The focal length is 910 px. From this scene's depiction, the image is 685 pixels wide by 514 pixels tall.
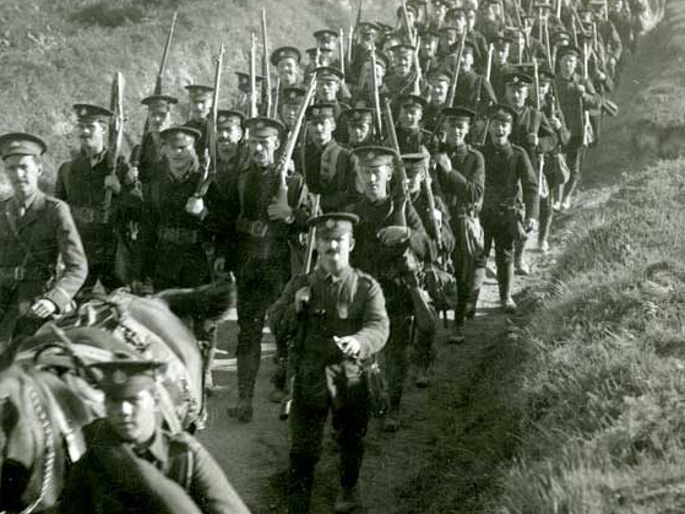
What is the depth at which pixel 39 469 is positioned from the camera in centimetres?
381

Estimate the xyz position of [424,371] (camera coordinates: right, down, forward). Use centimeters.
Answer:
(72, 100, 791)

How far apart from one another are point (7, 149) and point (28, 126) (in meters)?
8.34

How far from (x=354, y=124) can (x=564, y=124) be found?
4899 mm

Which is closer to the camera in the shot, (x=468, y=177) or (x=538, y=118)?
(x=468, y=177)

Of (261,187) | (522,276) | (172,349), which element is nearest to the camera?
(172,349)

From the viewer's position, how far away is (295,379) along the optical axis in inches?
223

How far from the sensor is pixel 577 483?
15.6 feet

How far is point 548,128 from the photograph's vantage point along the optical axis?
11.8 meters

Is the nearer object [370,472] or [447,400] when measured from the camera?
[370,472]

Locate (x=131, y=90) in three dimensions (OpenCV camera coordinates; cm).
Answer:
(-371, -293, 1593)

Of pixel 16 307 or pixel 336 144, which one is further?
pixel 336 144

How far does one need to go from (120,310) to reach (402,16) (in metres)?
13.0

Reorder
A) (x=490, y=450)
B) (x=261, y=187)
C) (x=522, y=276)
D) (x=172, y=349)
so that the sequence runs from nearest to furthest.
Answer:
(x=172, y=349) → (x=490, y=450) → (x=261, y=187) → (x=522, y=276)

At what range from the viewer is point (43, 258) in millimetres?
5906

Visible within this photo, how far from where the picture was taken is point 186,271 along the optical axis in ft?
24.8

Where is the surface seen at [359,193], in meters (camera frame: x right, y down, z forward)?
(0.15, -0.54, 7.77)

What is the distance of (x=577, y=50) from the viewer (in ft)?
48.7

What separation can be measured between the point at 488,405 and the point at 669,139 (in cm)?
952

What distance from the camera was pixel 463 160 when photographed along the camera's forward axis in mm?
9201

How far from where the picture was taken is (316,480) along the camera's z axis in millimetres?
6438

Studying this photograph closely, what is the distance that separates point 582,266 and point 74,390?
628cm

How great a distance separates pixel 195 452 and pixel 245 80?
9.94m
